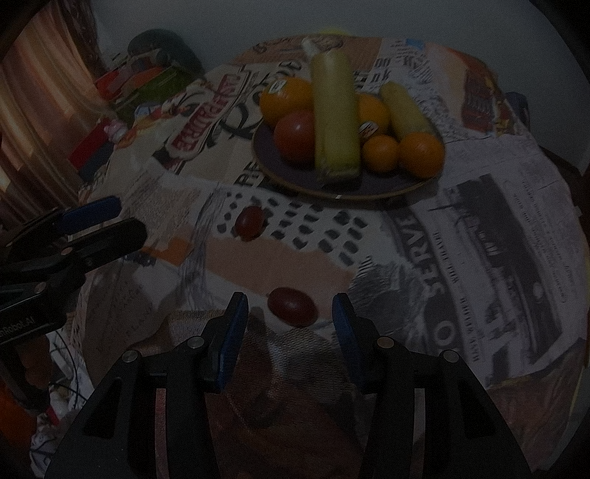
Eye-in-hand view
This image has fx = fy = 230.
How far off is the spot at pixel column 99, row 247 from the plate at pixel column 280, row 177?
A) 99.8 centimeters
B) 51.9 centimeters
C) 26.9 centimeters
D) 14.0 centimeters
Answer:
D) 14.0 centimeters
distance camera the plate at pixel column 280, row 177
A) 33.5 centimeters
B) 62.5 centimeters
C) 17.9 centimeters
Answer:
C) 17.9 centimeters
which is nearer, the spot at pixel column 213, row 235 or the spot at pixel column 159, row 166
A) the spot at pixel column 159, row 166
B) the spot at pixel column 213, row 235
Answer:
B) the spot at pixel column 213, row 235
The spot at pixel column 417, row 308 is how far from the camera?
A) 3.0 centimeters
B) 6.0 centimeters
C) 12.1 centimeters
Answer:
C) 12.1 centimeters
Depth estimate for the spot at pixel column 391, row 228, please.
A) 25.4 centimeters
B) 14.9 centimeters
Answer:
B) 14.9 centimeters
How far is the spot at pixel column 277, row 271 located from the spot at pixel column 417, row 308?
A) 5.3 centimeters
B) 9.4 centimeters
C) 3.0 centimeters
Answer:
B) 9.4 centimeters
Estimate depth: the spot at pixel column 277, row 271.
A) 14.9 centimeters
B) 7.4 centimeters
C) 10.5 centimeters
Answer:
A) 14.9 centimeters
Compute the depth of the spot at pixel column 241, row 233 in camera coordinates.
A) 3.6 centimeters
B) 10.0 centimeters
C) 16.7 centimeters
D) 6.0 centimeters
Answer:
C) 16.7 centimeters
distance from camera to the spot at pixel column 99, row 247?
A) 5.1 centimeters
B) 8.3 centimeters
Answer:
B) 8.3 centimeters
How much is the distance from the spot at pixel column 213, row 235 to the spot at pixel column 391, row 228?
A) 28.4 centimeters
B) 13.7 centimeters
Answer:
B) 13.7 centimeters
